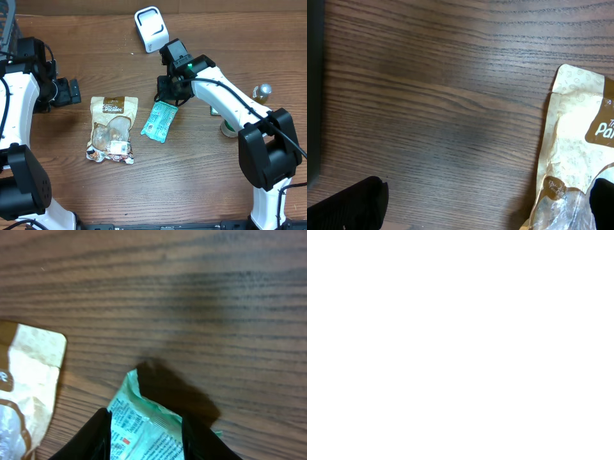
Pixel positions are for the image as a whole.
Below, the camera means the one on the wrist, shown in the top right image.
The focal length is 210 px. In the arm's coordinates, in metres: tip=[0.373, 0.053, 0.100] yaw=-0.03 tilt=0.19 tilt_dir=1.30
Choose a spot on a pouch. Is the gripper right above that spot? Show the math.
Pouch: pixel (604, 153)
Where the gripper would land: (477, 120)
Error right in the image ≈ 0.123 m
Error up in the image ≈ -0.030 m
Image right, in the arm's axes = (cos(yaw), sin(yaw)) = (cos(-0.03), sin(-0.03)) = (1.000, -0.030)
Image up, in the arm's axes = (-sin(yaw), cos(yaw)) = (0.030, 1.000)
Move = error right × image right + error up × image up = 0.123 × (1.000, -0.030) + (-0.030) × (0.030, 1.000) = (0.122, -0.034) m
New position = tip + move = (0.373, 0.053) + (0.122, -0.034) = (0.495, 0.019) m
Distance to move = √(0.122² + (-0.034)²) = 0.127 m
Lined up (within 0.02 m)? 0.127 ≥ 0.02, so no
